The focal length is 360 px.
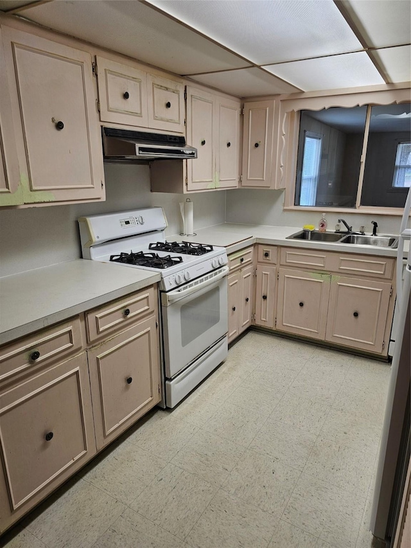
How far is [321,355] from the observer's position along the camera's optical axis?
3076 mm

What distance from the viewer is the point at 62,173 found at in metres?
1.83

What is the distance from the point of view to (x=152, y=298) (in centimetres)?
209

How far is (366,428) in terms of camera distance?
7.23ft

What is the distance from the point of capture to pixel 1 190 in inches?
61.9

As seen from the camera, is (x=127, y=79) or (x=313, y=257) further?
(x=313, y=257)

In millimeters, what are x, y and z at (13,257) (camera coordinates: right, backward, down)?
(-1067, -2004, -89)

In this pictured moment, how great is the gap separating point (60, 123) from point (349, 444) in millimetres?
2334

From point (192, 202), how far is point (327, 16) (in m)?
1.95

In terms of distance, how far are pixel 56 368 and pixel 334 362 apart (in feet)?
7.29

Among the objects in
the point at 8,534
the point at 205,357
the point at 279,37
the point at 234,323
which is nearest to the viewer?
the point at 8,534

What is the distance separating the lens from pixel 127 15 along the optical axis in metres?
1.56

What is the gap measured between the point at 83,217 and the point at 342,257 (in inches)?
77.9

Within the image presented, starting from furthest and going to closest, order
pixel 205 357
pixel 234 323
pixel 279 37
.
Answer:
pixel 234 323, pixel 205 357, pixel 279 37

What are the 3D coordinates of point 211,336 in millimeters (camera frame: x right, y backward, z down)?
(45, -2652, 462)

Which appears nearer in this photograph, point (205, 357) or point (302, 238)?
point (205, 357)

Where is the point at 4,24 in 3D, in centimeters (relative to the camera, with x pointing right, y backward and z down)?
(-84, -150, -104)

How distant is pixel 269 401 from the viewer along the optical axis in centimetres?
246

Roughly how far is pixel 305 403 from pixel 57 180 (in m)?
2.05

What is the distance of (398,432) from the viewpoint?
54.0 inches

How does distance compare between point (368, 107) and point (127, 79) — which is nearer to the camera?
point (127, 79)

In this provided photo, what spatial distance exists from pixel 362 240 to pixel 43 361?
107 inches

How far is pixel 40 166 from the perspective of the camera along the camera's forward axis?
5.65 feet
